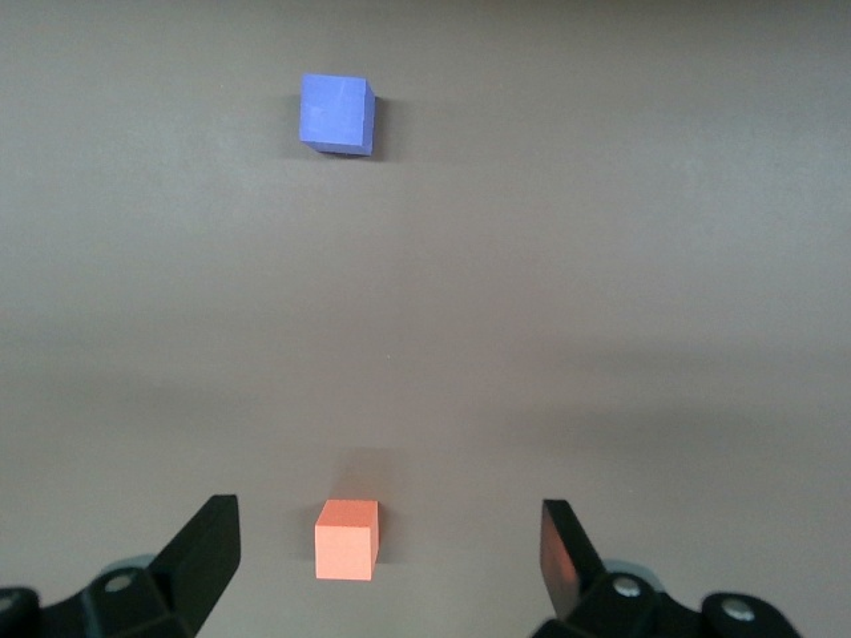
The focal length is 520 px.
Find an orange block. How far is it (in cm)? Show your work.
Position in the image: (347, 540)
Opposite edges: (345, 580), (348, 499)
Span in pixels = sqrt((348 - 345)^2 + (580 - 499)^2) = 81 px
Actual span ≈ 8.4 cm
Distance from the camera = focal length * actual span / span in pixels = 520 * 8.4 / 81 = 53.9 cm
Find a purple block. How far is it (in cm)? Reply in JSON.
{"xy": [335, 113], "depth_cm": 47.1}
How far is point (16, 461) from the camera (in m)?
0.604
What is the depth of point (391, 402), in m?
0.577
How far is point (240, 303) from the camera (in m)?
0.564
